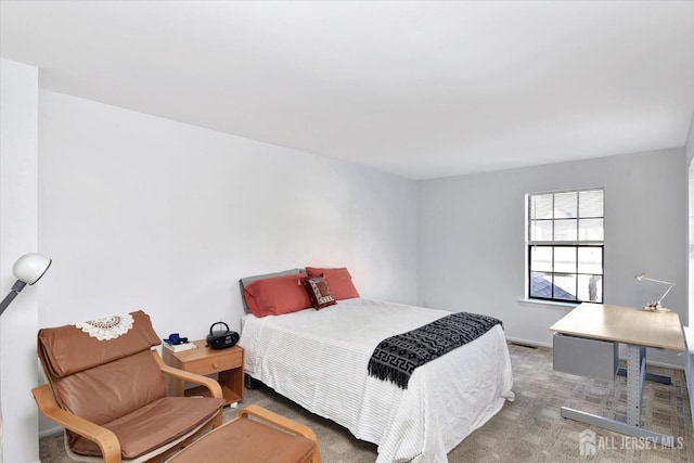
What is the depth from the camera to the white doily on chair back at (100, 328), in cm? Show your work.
Edges: (76, 328), (132, 316)
Real size parallel to the image plane ≈ 38.2 cm
Apparent size = √((132 - 76)² + (328 - 316)²) = 57 px
Focal length ≈ 370 px
Distance = focal length · real size / apparent size = 370 · 38.2 / 57 = 248.0 cm
